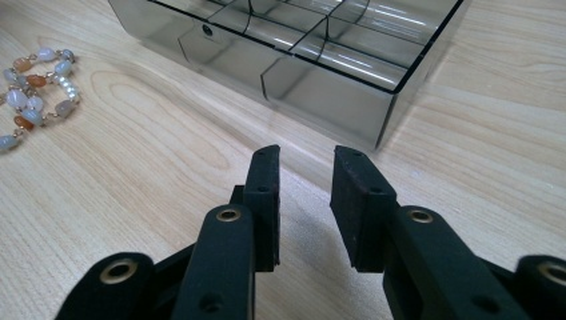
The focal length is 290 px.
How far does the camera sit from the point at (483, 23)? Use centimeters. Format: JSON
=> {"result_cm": 19.2}
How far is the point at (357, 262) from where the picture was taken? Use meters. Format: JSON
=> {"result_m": 0.079}
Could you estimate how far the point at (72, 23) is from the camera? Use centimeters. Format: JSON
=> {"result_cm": 22.6}
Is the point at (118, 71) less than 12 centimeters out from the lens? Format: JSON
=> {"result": false}
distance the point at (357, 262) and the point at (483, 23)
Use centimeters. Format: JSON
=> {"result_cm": 20.0}
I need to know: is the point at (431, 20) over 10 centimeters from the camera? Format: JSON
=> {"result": true}
